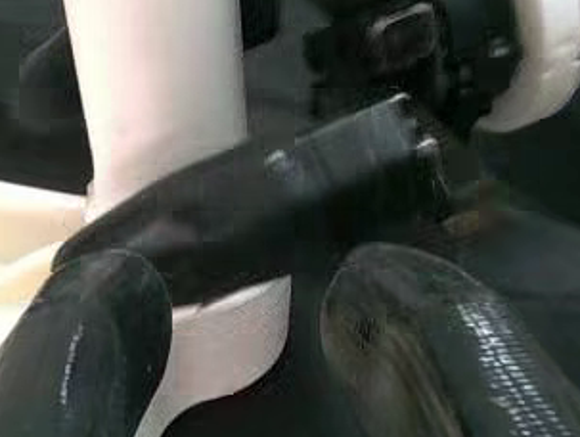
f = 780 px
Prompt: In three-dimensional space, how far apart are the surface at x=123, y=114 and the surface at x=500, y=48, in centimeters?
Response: 8 centimeters

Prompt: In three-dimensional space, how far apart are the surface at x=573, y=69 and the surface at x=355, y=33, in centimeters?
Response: 5 centimeters

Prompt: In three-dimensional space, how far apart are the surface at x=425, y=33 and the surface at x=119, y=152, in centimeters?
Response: 7 centimeters

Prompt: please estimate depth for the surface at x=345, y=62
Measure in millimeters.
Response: 163 millimeters

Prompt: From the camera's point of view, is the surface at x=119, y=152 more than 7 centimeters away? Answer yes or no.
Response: Yes

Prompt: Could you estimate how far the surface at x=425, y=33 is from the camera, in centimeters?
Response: 16 centimeters

